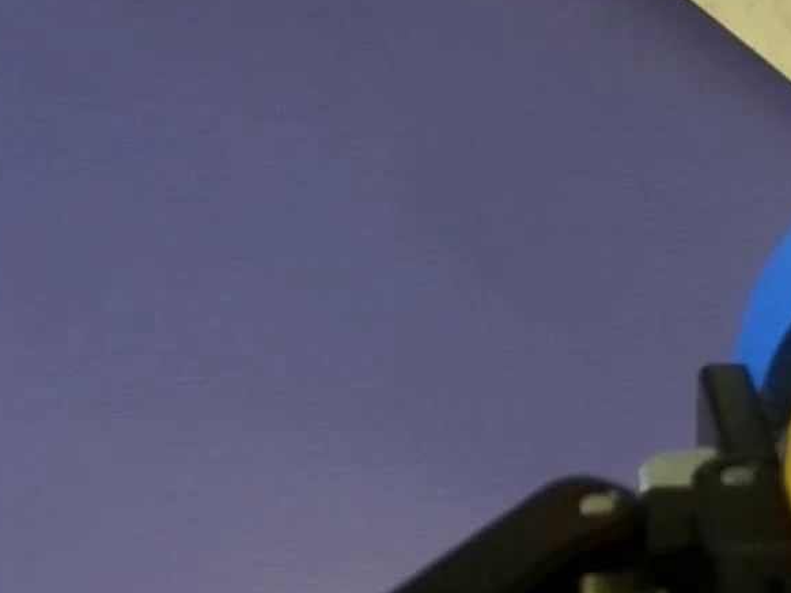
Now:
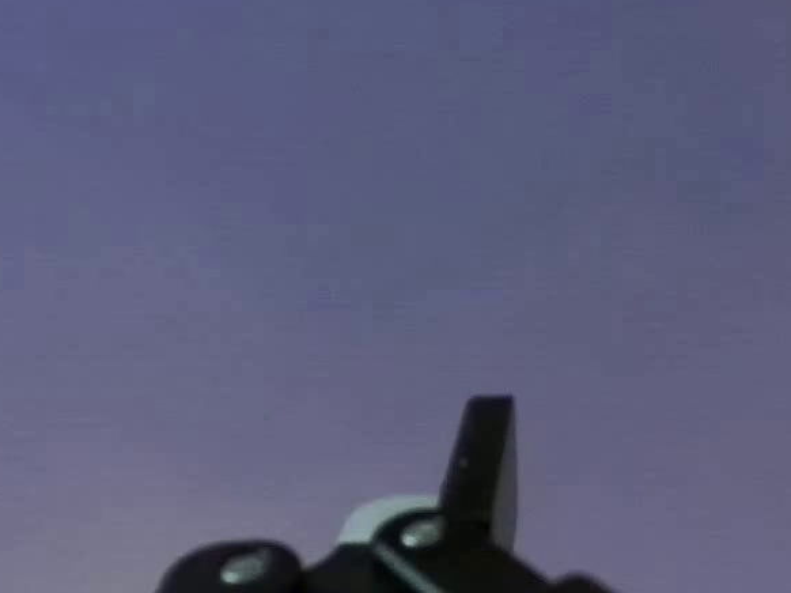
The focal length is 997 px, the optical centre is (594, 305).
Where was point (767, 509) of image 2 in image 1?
out of view
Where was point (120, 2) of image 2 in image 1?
out of view
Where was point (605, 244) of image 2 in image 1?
[492, 482]
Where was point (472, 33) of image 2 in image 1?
[273, 293]
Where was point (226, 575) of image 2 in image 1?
on the gripper
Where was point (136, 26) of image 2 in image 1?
out of view
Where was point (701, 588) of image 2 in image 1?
out of view
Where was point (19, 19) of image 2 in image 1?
out of view
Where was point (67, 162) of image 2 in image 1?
out of view
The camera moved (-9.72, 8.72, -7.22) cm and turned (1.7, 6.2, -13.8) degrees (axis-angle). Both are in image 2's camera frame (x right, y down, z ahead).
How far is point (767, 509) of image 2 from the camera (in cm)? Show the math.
Same point in image 1: out of view, so can't triangulate
Estimated depth ≈ 45.3 cm
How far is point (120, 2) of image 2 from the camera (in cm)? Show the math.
Same point in image 1: out of view, so can't triangulate
Estimated depth ≈ 38.5 cm
